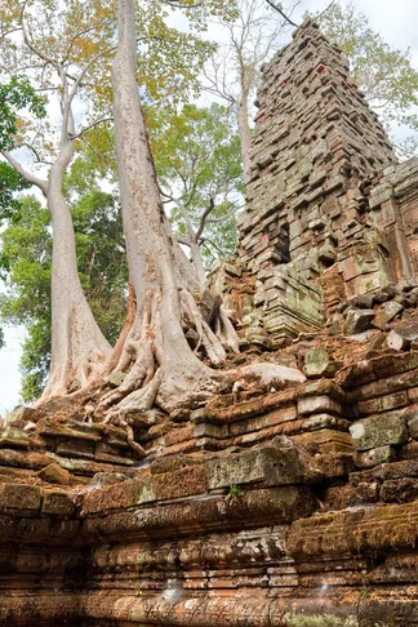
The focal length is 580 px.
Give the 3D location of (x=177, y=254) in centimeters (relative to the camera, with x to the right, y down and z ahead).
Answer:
(-60, -112, 1102)

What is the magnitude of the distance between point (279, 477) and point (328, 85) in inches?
368

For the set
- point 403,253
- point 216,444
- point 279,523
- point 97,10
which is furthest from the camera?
point 97,10

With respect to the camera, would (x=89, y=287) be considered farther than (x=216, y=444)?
Yes

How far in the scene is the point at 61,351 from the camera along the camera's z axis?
24.8 feet

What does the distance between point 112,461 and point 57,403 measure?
1.54 m

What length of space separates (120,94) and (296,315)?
4193mm

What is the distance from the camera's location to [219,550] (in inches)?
92.5

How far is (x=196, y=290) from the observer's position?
10.9 metres

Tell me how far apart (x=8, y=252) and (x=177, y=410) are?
520 inches

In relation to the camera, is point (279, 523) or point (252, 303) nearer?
point (279, 523)

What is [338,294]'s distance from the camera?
813 centimetres

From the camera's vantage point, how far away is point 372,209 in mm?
8464

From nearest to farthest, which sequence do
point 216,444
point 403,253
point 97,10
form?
point 216,444, point 403,253, point 97,10

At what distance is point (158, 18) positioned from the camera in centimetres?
1363

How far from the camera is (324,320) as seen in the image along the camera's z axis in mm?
8038

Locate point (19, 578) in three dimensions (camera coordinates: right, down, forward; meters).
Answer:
(-0.96, 1.35, 2.96)

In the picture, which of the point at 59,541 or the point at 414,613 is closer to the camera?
the point at 414,613

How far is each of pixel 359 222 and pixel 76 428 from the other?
572cm

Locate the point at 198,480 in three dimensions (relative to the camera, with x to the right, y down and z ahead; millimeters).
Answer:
(-48, 734, 2536)

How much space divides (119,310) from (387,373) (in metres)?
13.1

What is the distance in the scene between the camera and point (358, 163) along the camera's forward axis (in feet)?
30.3

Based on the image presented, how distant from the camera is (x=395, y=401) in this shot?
3.03m
